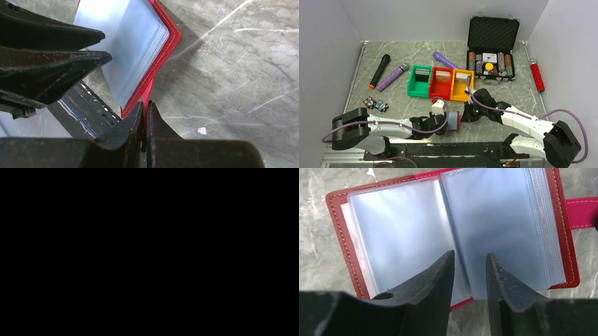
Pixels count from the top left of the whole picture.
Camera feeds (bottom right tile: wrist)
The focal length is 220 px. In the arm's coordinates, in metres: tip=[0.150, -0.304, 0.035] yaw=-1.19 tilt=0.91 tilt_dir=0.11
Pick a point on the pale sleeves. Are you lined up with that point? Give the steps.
Pale sleeves: pixel (395, 236)
Where the gripper would land, going straight down: (466, 256)
Offset right in the picture ≈ -0.047 m
Offset up in the picture ≈ 0.014 m
Picture right, in the arm's axes = (cos(yaw), sin(yaw)) = (cos(-1.19), sin(-1.19)) = (0.372, -0.928)
Picture up, in the arm's axes = (-sin(yaw), cos(yaw)) = (0.928, 0.372)
Move = offset right × picture right + offset up × picture up = -0.047 × (0.372, -0.928) + 0.014 × (0.928, 0.372) = (-0.004, 0.049) m
Target = tip + move = (0.150, -0.304) + (-0.004, 0.049) = (0.146, -0.255) m
Distance to move = √((-0.004)² + 0.049²) = 0.049 m
Lined up (within 0.02 m)? 0.049 ≥ 0.02, so no
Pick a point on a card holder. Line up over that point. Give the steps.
Card holder: pixel (560, 236)
Where the gripper would land, going straight down: (466, 256)
Offset right in the picture ≈ 0.058 m
Offset up in the picture ≈ 0.015 m
Picture right, in the arm's axes = (cos(yaw), sin(yaw)) = (cos(-1.19), sin(-1.19)) = (0.372, -0.928)
Picture up, in the arm's axes = (-sin(yaw), cos(yaw)) = (0.928, 0.372)
Move = offset right × picture right + offset up × picture up = 0.058 × (0.372, -0.928) + 0.015 × (0.928, 0.372) = (0.035, -0.048) m
Target = tip + move = (0.150, -0.304) + (0.035, -0.048) = (0.185, -0.352) m
Distance to move = √(0.035² + (-0.048)²) = 0.059 m
Lined up already (within 0.02 m)? 0.059 ≥ 0.02, so no
